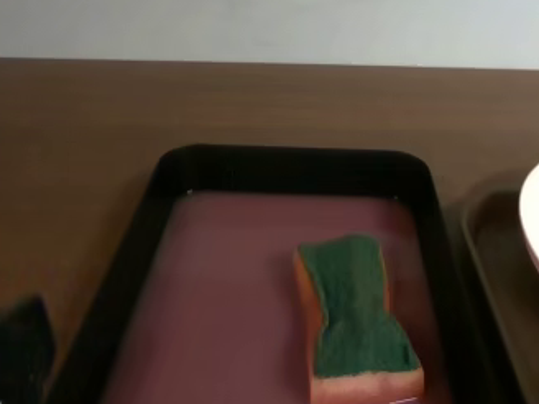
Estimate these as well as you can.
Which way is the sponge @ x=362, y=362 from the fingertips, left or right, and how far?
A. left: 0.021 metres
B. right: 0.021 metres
B. right: 0.021 metres
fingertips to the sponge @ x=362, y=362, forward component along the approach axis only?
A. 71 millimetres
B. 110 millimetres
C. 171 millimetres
B. 110 millimetres
